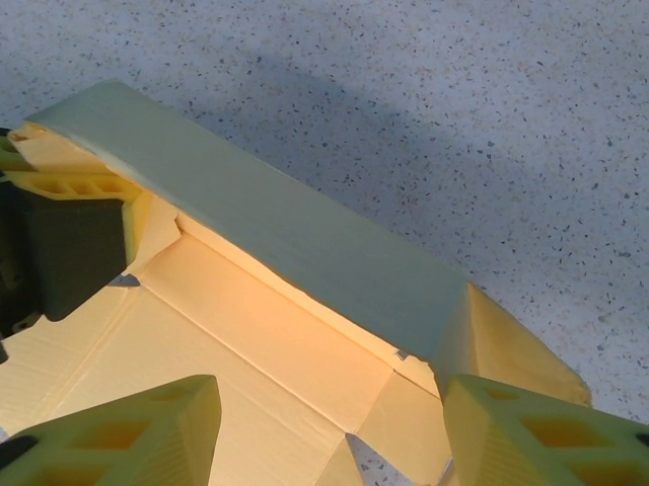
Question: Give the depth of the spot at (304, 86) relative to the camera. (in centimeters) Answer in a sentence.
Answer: Its depth is about 27.5 centimetres.

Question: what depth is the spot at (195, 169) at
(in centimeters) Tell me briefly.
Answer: 12.5 centimetres.

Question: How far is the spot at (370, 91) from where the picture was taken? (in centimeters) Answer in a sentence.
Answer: The depth is 27.2 centimetres.

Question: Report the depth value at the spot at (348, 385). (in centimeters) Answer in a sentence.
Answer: The camera is 21.3 centimetres from the spot at (348, 385).

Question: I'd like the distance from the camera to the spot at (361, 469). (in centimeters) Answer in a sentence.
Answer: Its depth is about 23.4 centimetres.

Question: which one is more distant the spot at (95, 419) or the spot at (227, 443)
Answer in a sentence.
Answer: The spot at (227, 443) is the more distant one.

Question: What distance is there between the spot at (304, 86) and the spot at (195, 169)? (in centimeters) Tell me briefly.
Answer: 17.5 centimetres or so.

